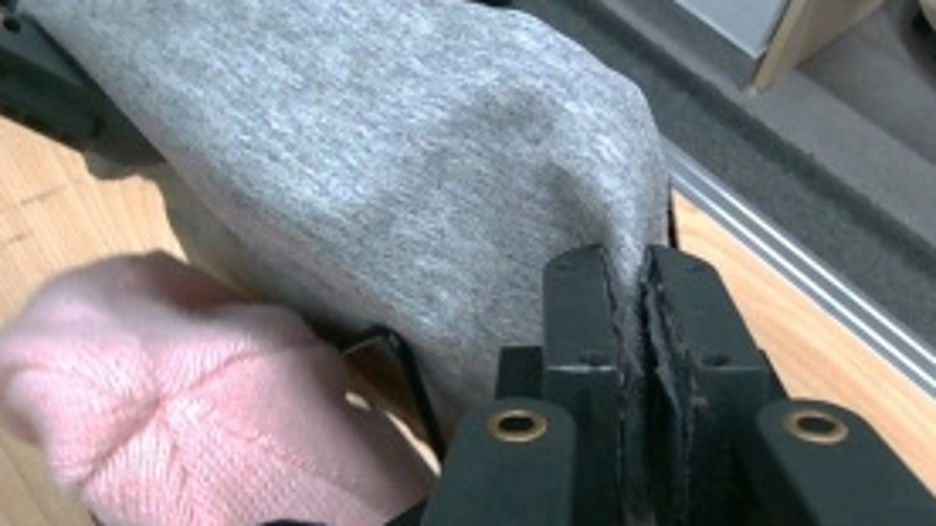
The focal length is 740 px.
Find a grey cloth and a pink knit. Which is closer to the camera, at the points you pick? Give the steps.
Grey cloth: at (405, 144), depth ≈ 11.1 cm
Pink knit: at (171, 385), depth ≈ 13.1 cm
Comparison: 11.1 < 13.1
Answer: grey cloth
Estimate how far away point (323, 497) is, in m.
0.141
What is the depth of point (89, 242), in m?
0.363
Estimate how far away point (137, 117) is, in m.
0.132
